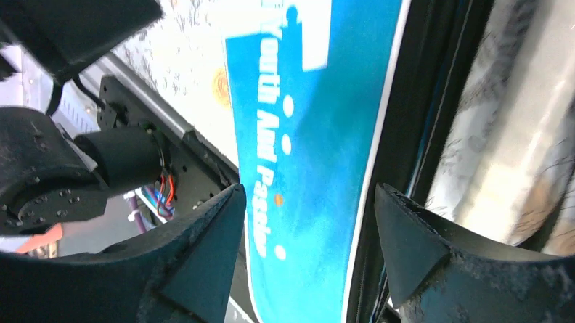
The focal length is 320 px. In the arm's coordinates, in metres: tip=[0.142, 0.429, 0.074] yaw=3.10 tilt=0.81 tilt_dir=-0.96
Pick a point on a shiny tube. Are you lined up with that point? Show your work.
Shiny tube: pixel (522, 120)
Where the gripper would land if lowered vertically: (337, 174)
Error right in the image ~ 0.082 m
Error up in the image ~ 0.030 m
Image right, in the arm's axes = (cos(yaw), sin(yaw)) = (cos(3.10), sin(3.10)) = (-0.999, 0.042)
Image up, in the arm's axes = (-sin(yaw), cos(yaw)) = (-0.042, -0.999)
Move = error right * image right + error up * image up = 0.082 * (-0.999, 0.042) + 0.030 * (-0.042, -0.999) = (-0.083, -0.027) m
New position = tip + move = (0.142, 0.429) + (-0.083, -0.027) = (0.059, 0.402) m
Length of the move = sqrt((-0.083)**2 + (-0.027)**2) = 0.087 m
Lined up (within 0.02 m)? 0.087 >= 0.02, so no
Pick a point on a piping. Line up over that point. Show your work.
Piping: pixel (364, 191)
Where the gripper would land if lowered vertically: (337, 174)
Error right in the image ~ 0.017 m
Error up in the image ~ -0.006 m
Image right, in the arm's axes = (cos(yaw), sin(yaw)) = (cos(3.10), sin(3.10)) = (-0.999, 0.042)
Image up, in the arm's axes = (-sin(yaw), cos(yaw)) = (-0.042, -0.999)
Move = error right * image right + error up * image up = 0.017 * (-0.999, 0.042) + (-0.006) * (-0.042, -0.999) = (-0.017, 0.007) m
New position = tip + move = (0.142, 0.429) + (-0.017, 0.007) = (0.125, 0.436) m
Length of the move = sqrt((-0.017)**2 + 0.007**2) = 0.018 m
Lined up already (within 0.02 m)? 0.018 < 0.02, so yes
